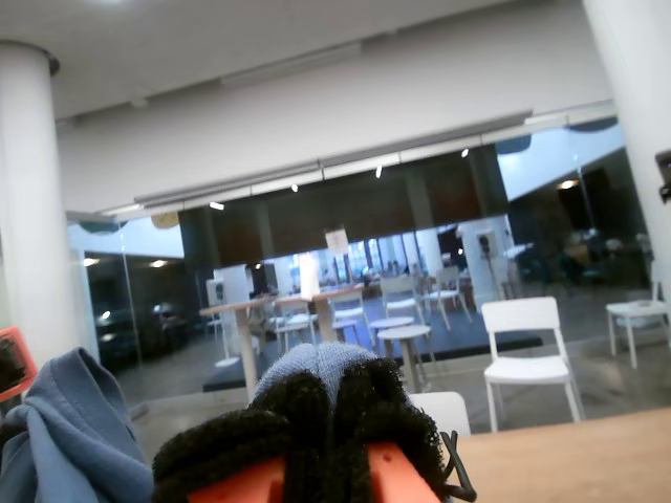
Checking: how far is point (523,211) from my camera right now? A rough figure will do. about 3.59 meters
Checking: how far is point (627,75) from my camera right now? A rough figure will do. about 2.28 meters
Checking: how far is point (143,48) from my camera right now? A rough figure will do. about 2.77 meters
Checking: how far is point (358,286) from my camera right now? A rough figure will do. about 3.77 meters
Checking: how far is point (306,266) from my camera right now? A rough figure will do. about 2.39 meters
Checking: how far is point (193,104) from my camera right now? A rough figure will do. about 3.45 meters
